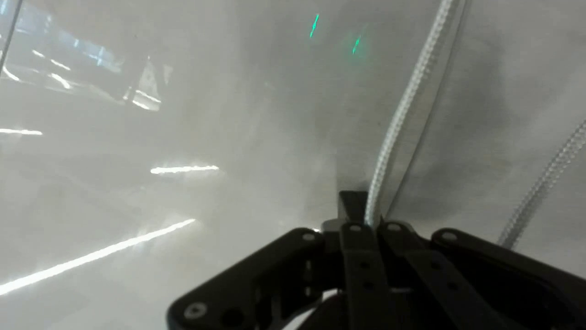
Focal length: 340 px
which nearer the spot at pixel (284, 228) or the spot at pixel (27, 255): the spot at pixel (284, 228)
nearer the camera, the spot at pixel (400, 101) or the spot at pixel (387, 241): the spot at pixel (387, 241)
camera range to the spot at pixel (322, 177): 0.184 meters
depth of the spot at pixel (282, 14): 0.185 meters
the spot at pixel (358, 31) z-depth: 0.176 meters
